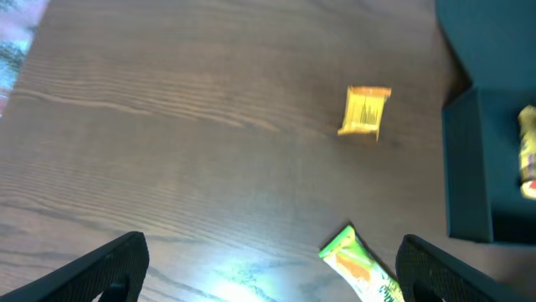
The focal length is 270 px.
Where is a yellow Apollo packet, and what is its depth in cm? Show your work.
Location: (365, 97)
Opposite edges: (359, 132), (370, 87)
Apparent size = sqrt((370 - 359)**2 + (132 - 87)**2) = 46 px
True size ~ 6.9 cm
Distance from the camera = focal length * true size / apparent size = 270 * 6.9 / 46 = 40.5 cm
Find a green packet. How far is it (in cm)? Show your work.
Location: (345, 254)
Opposite edges: (351, 285), (377, 261)
Apparent size = sqrt((377 - 351)**2 + (285 - 261)**2) = 35 px
True size ~ 4.5 cm
Distance from the camera = focal length * true size / apparent size = 270 * 4.5 / 35 = 34.7 cm
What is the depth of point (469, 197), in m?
0.324
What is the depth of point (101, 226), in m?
0.420
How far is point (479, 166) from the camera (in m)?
0.309
